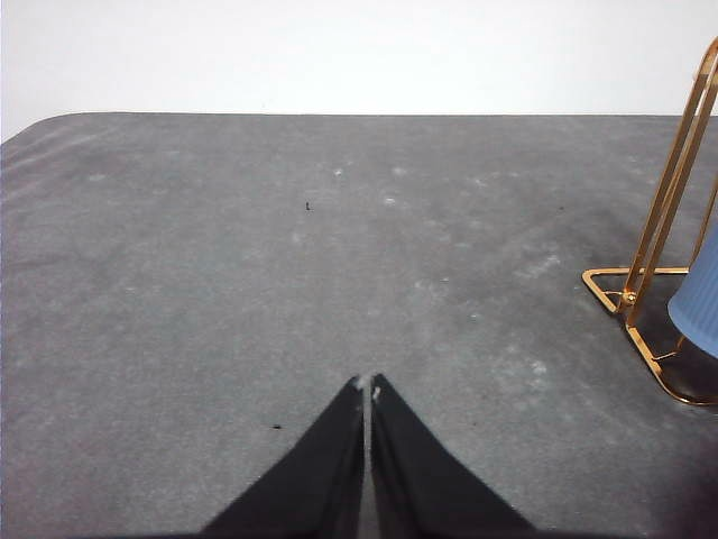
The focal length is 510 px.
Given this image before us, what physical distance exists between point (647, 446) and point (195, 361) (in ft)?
0.799

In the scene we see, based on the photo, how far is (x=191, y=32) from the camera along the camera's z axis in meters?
0.638

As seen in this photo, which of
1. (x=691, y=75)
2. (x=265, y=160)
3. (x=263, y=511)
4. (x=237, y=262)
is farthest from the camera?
(x=691, y=75)

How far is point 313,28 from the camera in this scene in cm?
64.4

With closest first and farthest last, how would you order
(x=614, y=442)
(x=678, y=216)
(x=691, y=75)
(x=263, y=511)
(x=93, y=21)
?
(x=263, y=511) → (x=614, y=442) → (x=678, y=216) → (x=93, y=21) → (x=691, y=75)

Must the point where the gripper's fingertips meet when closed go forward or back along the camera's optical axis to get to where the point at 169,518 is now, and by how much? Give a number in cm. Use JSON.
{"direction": "forward", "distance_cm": 9.3}

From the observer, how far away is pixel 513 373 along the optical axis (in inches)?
11.53

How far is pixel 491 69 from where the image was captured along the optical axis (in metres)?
0.683

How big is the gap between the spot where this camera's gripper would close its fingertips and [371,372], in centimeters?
17.0

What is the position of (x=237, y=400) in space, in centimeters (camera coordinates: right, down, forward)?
(-6.9, 6.9, 27.1)

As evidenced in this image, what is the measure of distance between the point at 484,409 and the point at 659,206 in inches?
5.98

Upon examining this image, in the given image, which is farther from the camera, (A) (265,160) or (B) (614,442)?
(A) (265,160)

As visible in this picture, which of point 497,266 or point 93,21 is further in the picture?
point 93,21

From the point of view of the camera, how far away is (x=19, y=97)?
0.667 metres

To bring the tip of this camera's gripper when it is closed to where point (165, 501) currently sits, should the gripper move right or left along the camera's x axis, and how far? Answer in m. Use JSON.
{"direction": "left", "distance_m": 0.089}

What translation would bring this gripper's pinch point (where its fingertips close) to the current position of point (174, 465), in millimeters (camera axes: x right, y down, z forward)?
(-90, 61, 115)

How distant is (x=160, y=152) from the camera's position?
0.566 meters

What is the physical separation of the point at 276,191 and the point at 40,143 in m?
0.306

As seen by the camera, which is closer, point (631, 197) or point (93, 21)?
point (631, 197)

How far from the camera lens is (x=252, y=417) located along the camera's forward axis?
262 mm

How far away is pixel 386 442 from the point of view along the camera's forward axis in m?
0.091

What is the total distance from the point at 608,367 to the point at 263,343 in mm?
204

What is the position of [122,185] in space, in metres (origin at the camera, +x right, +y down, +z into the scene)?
(-0.235, -0.081, 0.492)

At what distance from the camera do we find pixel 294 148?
1.920ft

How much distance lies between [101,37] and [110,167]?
0.224 meters

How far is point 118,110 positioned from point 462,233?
1.697 feet

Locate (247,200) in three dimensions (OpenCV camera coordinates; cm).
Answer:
(-11.1, -6.5, 47.2)
